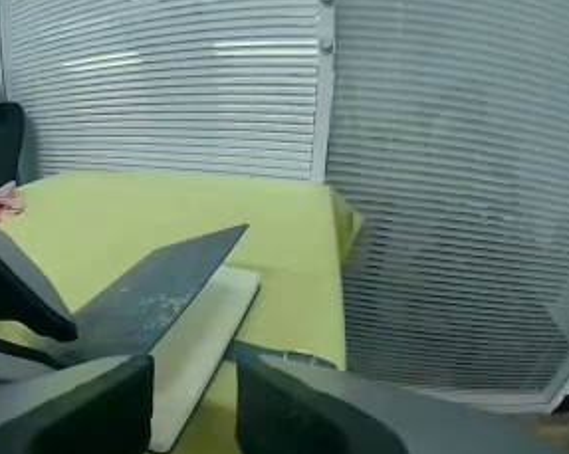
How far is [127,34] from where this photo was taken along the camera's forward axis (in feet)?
1.991

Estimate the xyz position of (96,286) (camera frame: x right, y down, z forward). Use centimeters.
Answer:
(-20.0, 6.9, 27.8)

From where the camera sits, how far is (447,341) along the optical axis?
871mm

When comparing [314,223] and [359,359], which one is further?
[359,359]

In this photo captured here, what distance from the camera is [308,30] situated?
592 mm

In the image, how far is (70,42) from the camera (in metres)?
0.614

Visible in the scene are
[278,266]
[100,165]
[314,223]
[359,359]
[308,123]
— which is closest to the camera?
[278,266]

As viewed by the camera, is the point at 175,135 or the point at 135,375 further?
the point at 175,135

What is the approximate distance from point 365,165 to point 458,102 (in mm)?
255

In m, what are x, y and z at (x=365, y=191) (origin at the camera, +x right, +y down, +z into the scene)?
(0.196, -0.084, 0.730)

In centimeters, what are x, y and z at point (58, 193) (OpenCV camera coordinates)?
(-50.4, -7.3, 54.4)

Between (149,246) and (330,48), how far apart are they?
0.546 meters

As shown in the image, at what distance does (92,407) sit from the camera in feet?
0.187

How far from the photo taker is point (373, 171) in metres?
0.711

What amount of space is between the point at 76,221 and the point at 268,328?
0.384 meters

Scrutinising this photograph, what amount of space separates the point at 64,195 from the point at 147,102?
0.325 m

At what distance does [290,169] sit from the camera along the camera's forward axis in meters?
0.720

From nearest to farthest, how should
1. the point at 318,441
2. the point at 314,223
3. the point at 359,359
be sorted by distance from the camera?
the point at 318,441
the point at 314,223
the point at 359,359

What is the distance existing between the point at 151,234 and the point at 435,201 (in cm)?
64.3

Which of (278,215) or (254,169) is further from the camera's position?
(254,169)

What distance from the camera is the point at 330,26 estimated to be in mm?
574

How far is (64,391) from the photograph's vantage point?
55 millimetres

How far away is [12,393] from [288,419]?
7.2 cm
